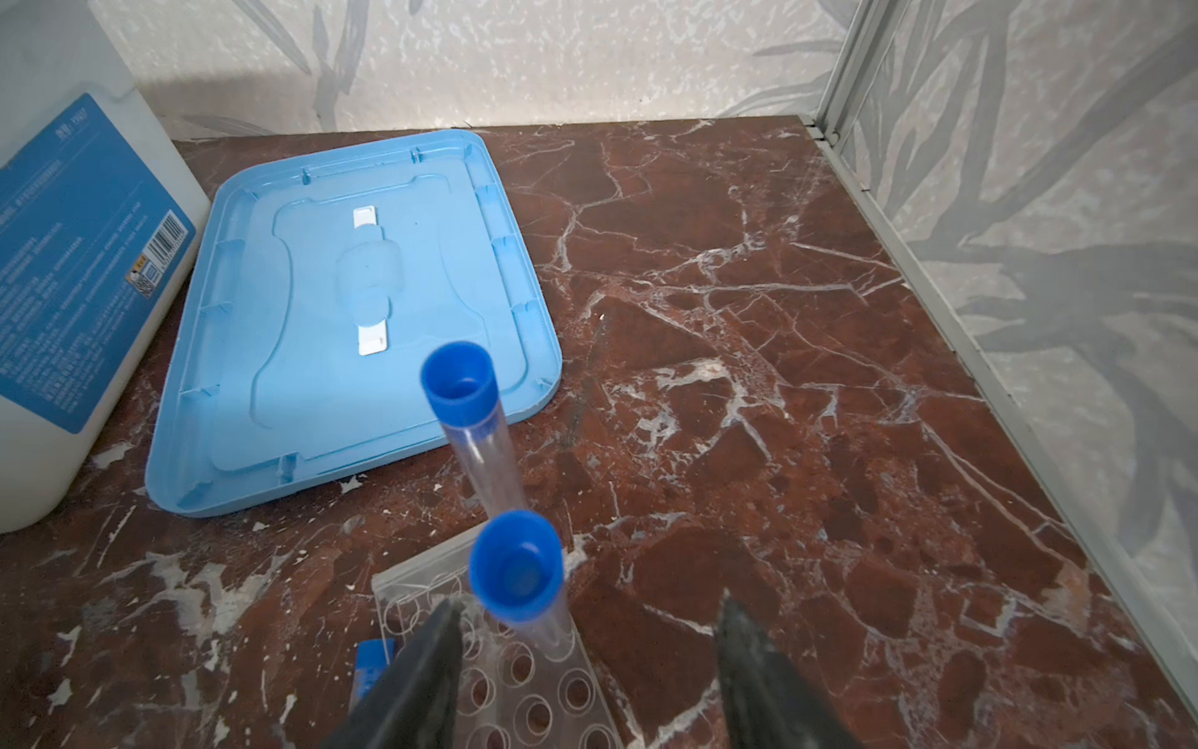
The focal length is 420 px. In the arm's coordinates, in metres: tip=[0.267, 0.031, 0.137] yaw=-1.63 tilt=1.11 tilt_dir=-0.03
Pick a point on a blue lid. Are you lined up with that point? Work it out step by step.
Blue lid: pixel (364, 261)
Where the gripper would land, going straight down: (578, 618)
Gap right in the picture ≈ -0.183 m
Gap up in the picture ≈ 0.265 m
Picture right, in the arm's axes = (cos(yaw), sin(yaw)) = (cos(-1.63), sin(-1.63)) = (-0.059, -0.998)
Picture up, in the arm's axes = (-sin(yaw), cos(yaw)) = (0.998, -0.059)
Move = gap right × picture right + gap up × picture up = -0.183 × (-0.059, -0.998) + 0.265 × (0.998, -0.059) = (0.275, 0.167) m
Target = tip + move = (0.267, 0.031) + (0.275, 0.167) = (0.542, 0.198) m
Length of the move = √(0.275² + 0.167²) = 0.322 m
Lined up (within 0.02 m)? 0.322 ≥ 0.02, so no
